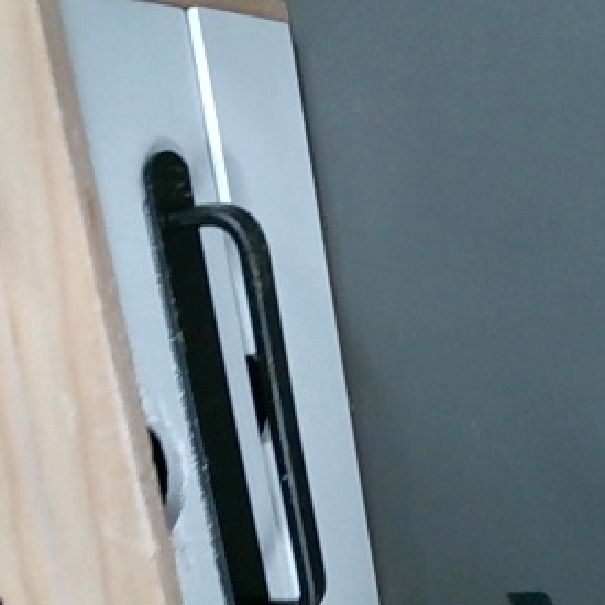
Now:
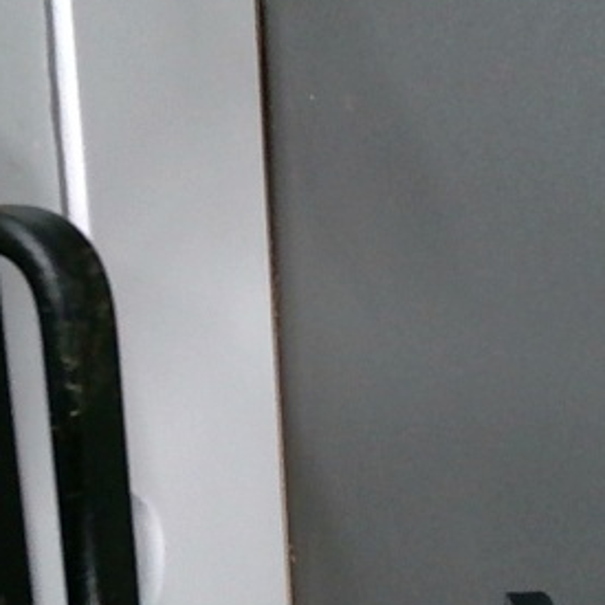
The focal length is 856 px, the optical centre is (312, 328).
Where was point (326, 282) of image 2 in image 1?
[356, 227]
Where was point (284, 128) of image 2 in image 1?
[319, 130]
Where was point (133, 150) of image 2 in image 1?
[245, 162]
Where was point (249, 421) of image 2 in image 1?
[318, 319]
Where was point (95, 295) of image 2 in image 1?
[260, 241]
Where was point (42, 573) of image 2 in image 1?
[234, 390]
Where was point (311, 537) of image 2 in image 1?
[363, 396]
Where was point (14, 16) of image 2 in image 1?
[188, 104]
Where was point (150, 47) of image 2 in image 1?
[246, 101]
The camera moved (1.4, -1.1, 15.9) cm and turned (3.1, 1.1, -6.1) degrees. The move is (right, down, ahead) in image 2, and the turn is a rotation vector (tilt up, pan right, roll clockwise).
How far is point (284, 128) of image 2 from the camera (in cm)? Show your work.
In image 1: (319, 130)
Lens distortion: small
Without the rotation = (319, 130) rotated by (-3.1, -1.1, 6.1) degrees = (321, 179)
Shift in y = 179 - 128 = 51 px
Pixels from centre = 179 - 328 = -149 px
Depth = (focal length * move down - pixels from centre * move ahead) / shift = (856 * (-1.1) - (-149) * 15.9) / 51 = (-941.6 - (-2369.1)) / 51 = 1427.5 / 51 = 28.0 cm
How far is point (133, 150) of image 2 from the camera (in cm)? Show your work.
In image 1: (245, 162)
Lens distortion: small
Without the rotation = (245, 162) rotated by (-3.1, -1.1, 6.1) degrees = (245, 202)
Shift in x = 245 - 133 = 112 px
Pixels from centre = 245 - 312 = -67 px
Depth = (focal length * move right - pixels from centre * move ahead) / shift = (856 * 1.4 - (-67) * 15.9) / 112 = (1198.4 - (-1065.3)) / 112 = 2263.7 / 112 = 20.2 cm
